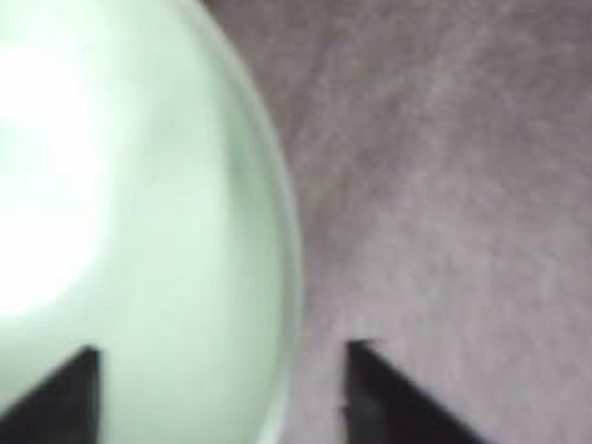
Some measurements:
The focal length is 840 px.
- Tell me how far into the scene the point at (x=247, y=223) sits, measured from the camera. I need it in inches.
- Approximately 6.3 in.
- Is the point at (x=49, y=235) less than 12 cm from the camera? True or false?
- False.
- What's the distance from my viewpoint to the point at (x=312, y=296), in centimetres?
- Approximately 18.3 cm.
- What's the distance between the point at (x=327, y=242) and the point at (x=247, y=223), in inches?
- Approximately 1.0 in.
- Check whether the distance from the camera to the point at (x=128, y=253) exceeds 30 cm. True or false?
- False.
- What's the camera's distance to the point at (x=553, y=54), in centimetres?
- Approximately 17.4 cm.
